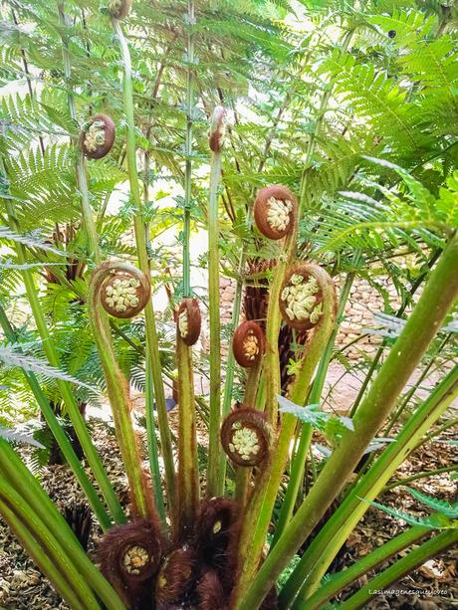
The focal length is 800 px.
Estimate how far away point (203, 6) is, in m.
1.070
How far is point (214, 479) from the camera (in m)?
0.978
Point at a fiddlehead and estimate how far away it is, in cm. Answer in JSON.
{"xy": [114, 370], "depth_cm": 85.9}
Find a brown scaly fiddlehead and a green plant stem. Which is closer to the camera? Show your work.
Brown scaly fiddlehead: pixel (320, 322), depth ≈ 73.4 cm
Green plant stem: pixel (144, 266), depth ≈ 93.3 cm
Compare the depths: 73.4 < 93.3
Answer: brown scaly fiddlehead
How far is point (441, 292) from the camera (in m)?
0.572
